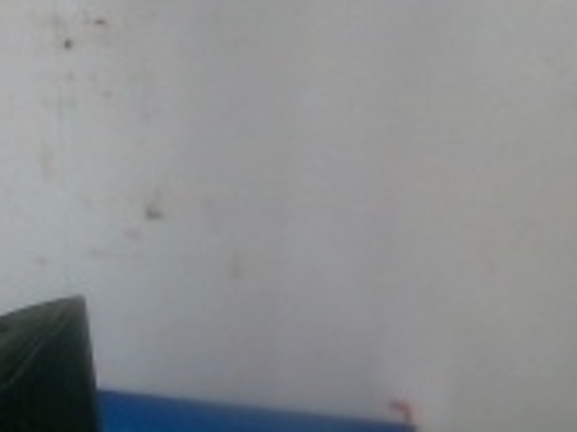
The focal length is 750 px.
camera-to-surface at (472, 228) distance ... 0.298 meters
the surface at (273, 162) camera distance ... 0.310 meters
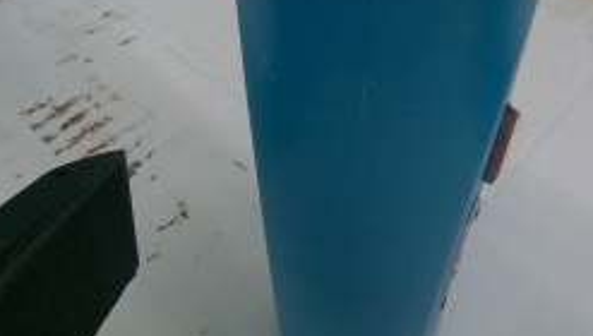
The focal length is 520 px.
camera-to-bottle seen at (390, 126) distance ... 0.069 meters
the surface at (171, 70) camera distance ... 0.267 meters
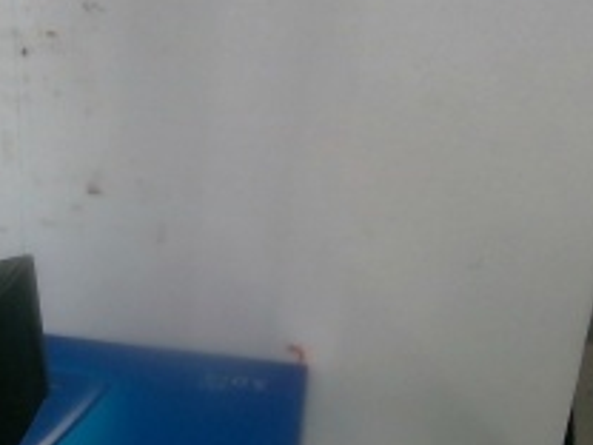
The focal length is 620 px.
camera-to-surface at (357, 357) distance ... 0.328 meters
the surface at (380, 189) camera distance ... 0.307 meters
